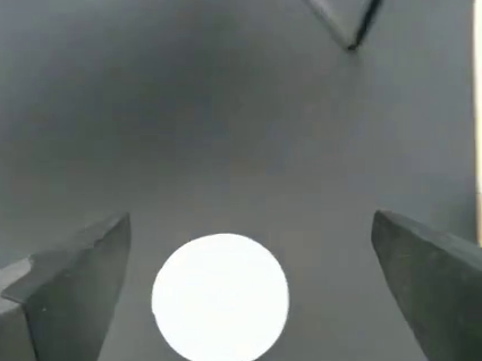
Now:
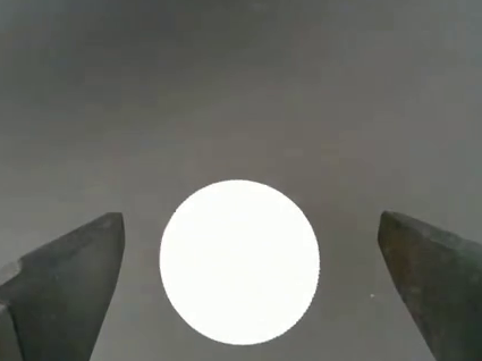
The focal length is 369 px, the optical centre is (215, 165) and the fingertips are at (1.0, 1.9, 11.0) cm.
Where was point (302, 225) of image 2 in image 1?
[275, 268]
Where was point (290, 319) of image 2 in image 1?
[263, 344]
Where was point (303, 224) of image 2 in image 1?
[276, 267]
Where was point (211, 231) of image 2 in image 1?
[200, 272]
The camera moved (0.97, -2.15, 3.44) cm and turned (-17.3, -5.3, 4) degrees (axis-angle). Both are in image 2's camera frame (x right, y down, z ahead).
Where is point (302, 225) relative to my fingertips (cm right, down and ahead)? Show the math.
Match in image 1: (275, 268)
Lens distortion: small
Without the rotation = (275, 268) rotated by (17.3, 5.3, -4) degrees = (311, 149)
Shift in y = 149 - 225 = -76 px
Pixels from centre = 149 - 165 = -16 px
Depth = (focal length * move down - pixels from centre * move ahead) / shift = (369 * (-2.15) - (-16) * 3.44) / (-76) = (-793.35 - (-55.04)) / (-76) = -738.31 / (-76) = 9.7 cm
Right of the camera = (x - centre x) * depth / focal length = (302 - 215) * 9.7 / 369 = 2.3 cm
Down from the camera = (y - centre y) * depth / focal length = (225 - 165) * 9.7 / 369 = 1.6 cm
From the fingertips = (right, down, depth) - fingertips = (2.3, 1.6, 9.7) - (1.0, 1.9, 11.0) = (1.3, -0.3, -1.3) cm
Would closing now pinch that exact spot? yes
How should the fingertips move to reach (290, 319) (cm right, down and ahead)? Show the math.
Match in image 1: (263, 344)
Lens distortion: small
Without the rotation = (263, 344) rotated by (17.3, 5.3, -4) degrees = (300, 218)
Shift in y = 218 - 319 = -101 px
Pixels from centre = 218 - 165 = 53 px
Depth = (focal length * move down - pixels from centre * move ahead) / shift = (369 * (-2.15) - 53 * 3.44) / (-101) = (-793.35 - 182.32) / (-101) = -975.67 / (-101) = 9.7 cm
Right of the camera = (x - centre x) * depth / focal length = (290 - 215) * 9.7 / 369 = 2.0 cm
Down from the camera = (y - centre y) * depth / focal length = (319 - 165) * 9.7 / 369 = 4.0 cm
From the fingertips = (right, down, depth) - fingertips = (2.0, 4.0, 9.7) - (1.0, 1.9, 11.0) = (1.0, 2.1, -1.3) cm
Would closing now pinch that exact spot? maybe
